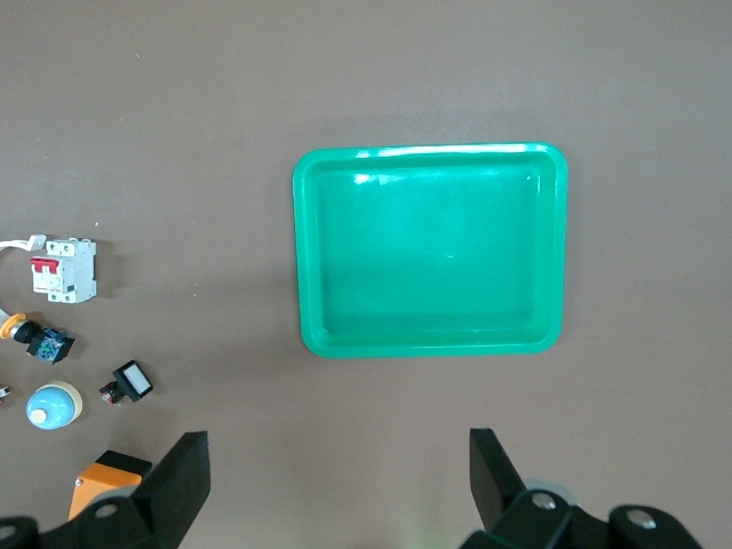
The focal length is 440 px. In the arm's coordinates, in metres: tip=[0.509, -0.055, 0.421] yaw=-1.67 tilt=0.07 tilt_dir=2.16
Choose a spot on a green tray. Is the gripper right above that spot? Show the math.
Green tray: pixel (430, 245)
Spot straight below the gripper: (373, 271)
Gap right in the picture ≈ 0.074 m
Gap up in the picture ≈ 0.033 m
Picture right, in the arm's axes = (cos(yaw), sin(yaw)) = (cos(-1.67), sin(-1.67)) = (-0.099, -0.995)
Picture up, in the arm's axes = (-sin(yaw), cos(yaw)) = (0.995, -0.099)
Move = gap right × picture right + gap up × picture up = 0.074 × (-0.099, -0.995) + 0.033 × (0.995, -0.099) = (0.026, -0.077) m
New position = tip + move = (0.509, -0.055) + (0.026, -0.077) = (0.535, -0.132) m
Length of the move = √(0.026² + (-0.077)²) = 0.081 m
Lined up (within 0.02 m)? 0.081 ≥ 0.02, so no
